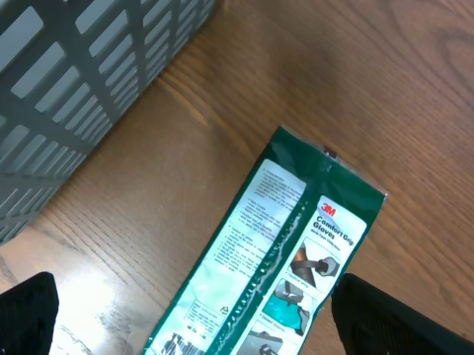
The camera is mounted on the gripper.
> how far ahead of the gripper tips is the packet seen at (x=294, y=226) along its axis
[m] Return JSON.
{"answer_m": 0.202}
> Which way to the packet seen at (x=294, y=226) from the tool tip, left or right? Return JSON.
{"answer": "right"}
